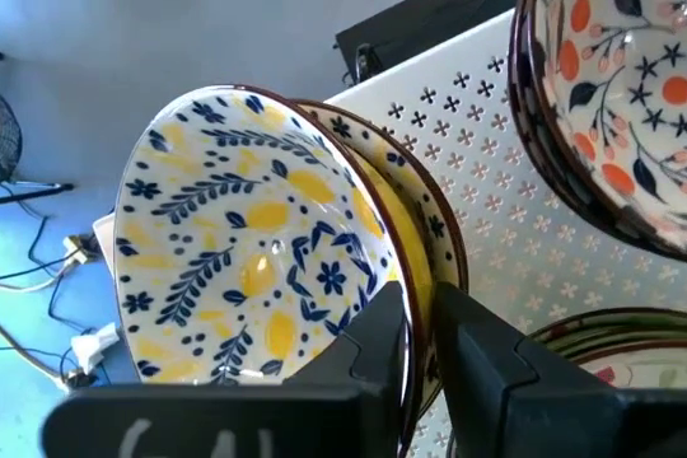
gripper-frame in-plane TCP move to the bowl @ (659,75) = right by 3.2 inches and up by 2.3 inches
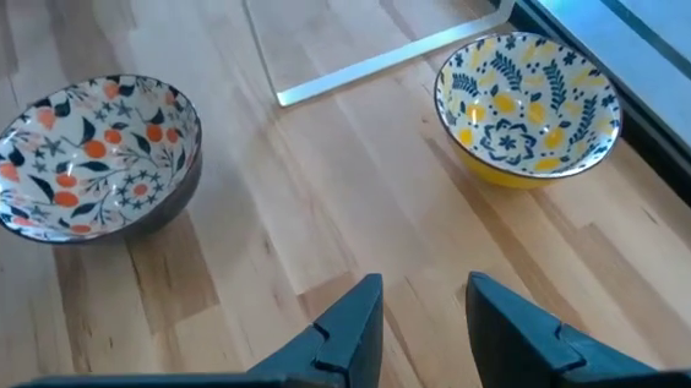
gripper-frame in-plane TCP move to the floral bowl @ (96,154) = left by 8.5 inches and up by 0.1 inches
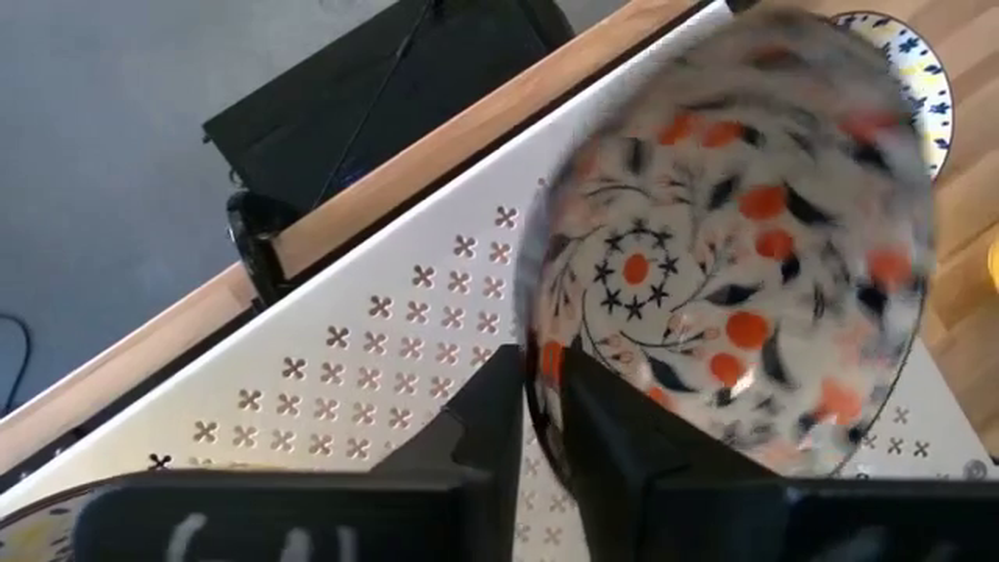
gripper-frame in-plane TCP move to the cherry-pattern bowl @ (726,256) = right by 1.7 inches and up by 0.8 inches
